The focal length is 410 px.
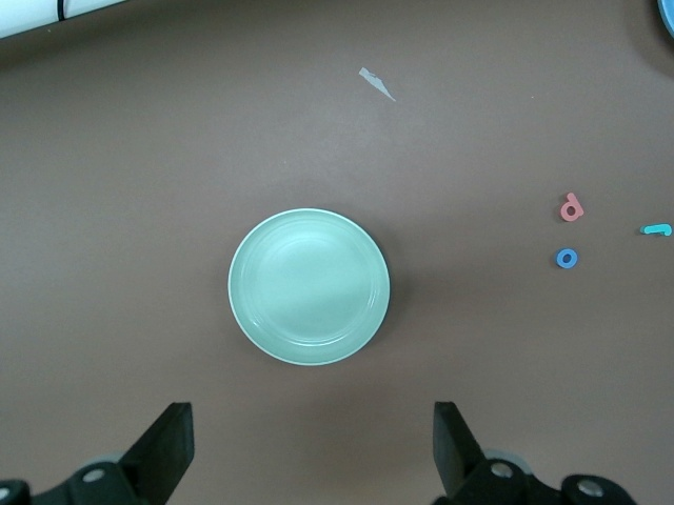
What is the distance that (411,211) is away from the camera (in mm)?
506

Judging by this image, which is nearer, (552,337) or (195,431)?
(552,337)

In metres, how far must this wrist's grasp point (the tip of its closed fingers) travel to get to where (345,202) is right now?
0.37

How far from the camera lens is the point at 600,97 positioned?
0.48 meters

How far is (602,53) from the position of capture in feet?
1.53

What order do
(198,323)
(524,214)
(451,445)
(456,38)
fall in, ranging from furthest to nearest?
(198,323), (524,214), (456,38), (451,445)

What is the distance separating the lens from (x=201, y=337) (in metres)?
0.54

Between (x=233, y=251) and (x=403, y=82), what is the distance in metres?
0.29

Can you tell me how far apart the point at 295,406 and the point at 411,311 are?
0.669ft

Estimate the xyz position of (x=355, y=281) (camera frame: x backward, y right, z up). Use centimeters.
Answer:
(-51.6, 1.9, -3.1)

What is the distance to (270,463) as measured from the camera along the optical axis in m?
0.57

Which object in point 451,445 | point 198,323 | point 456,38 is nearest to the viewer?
point 451,445

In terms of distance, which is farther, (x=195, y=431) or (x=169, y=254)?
(x=195, y=431)

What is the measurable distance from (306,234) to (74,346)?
355 mm

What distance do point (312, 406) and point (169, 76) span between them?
45.8 cm

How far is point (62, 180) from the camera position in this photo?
511mm

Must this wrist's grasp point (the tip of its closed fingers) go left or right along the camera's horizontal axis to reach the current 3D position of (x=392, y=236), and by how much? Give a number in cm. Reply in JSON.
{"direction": "right", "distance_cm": 7.5}

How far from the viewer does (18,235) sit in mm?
525

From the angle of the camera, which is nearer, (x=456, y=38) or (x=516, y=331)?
(x=456, y=38)

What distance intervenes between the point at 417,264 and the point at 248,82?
0.30m

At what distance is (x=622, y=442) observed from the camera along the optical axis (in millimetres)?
549

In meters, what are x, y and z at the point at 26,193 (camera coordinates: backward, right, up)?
(-0.515, -0.399, 0.082)

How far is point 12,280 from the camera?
1.758ft

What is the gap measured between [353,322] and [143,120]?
360mm

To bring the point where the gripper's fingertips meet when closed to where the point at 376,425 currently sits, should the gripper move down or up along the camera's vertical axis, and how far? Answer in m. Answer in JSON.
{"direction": "down", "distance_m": 0.168}

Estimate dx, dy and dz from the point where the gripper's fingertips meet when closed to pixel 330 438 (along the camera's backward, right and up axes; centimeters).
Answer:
(-39.6, -0.4, -18.7)

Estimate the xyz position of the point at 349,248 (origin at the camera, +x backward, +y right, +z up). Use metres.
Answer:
(-0.510, 0.011, 0.010)
